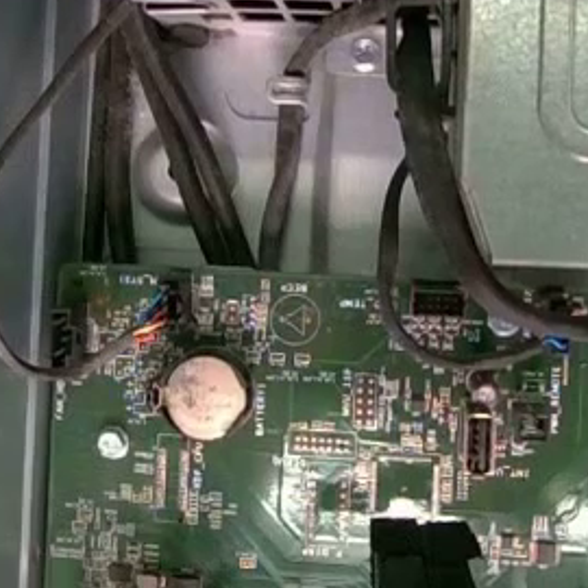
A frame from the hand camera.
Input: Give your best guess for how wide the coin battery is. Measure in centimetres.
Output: 2.0 centimetres.
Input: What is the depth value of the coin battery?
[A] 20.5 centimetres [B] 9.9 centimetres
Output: [A] 20.5 centimetres
